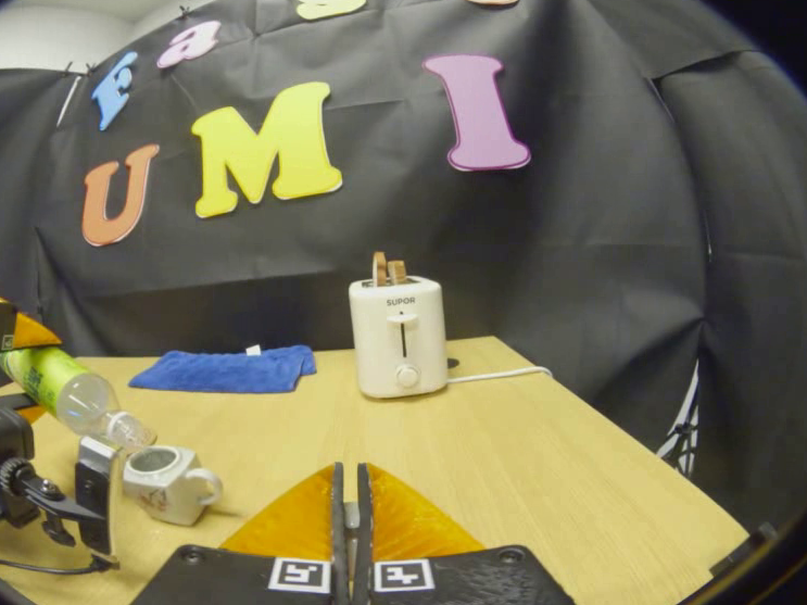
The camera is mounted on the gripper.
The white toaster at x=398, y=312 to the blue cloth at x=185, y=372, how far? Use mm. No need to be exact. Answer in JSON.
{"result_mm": 428}

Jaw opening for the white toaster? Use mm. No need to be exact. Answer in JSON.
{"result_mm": 117}

